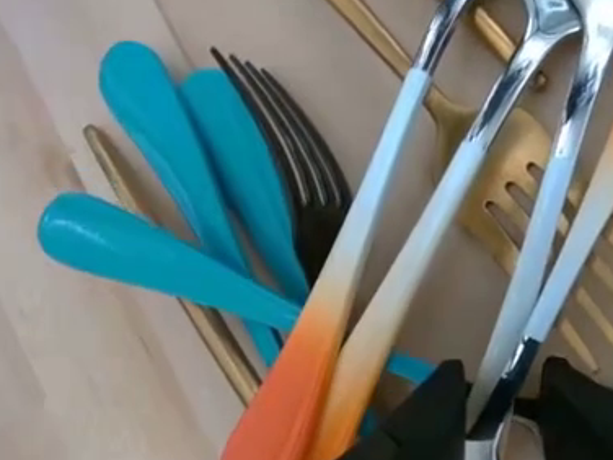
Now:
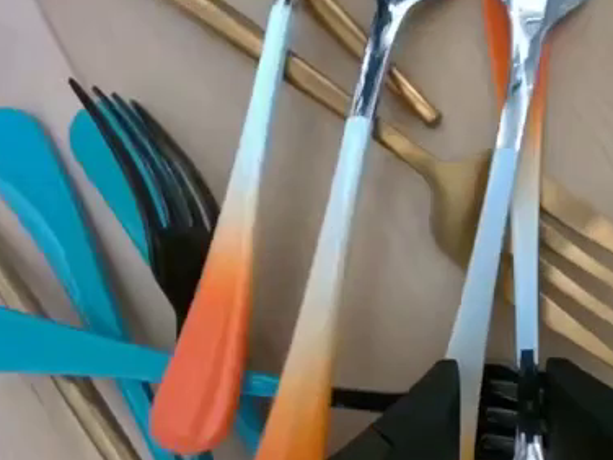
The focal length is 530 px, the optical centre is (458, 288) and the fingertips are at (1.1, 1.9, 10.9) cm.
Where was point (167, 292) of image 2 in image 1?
[298, 255]
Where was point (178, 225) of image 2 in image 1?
[314, 202]
